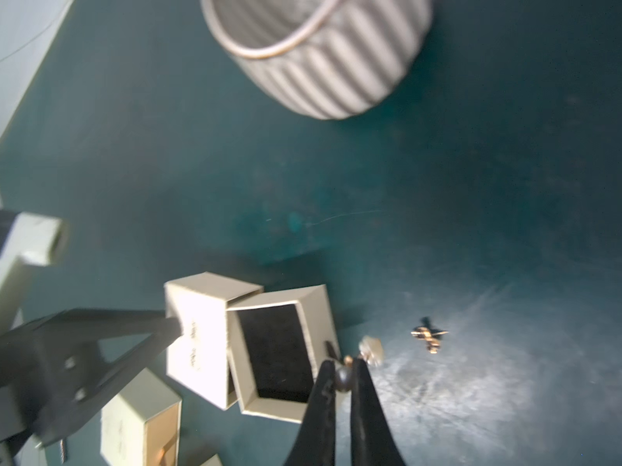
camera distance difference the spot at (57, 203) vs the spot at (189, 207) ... 193 mm
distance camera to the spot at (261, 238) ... 220 mm
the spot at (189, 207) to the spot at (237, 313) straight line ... 124 mm
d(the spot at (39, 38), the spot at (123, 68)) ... 284 mm
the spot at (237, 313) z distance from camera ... 202 mm
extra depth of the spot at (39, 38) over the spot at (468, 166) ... 329 mm
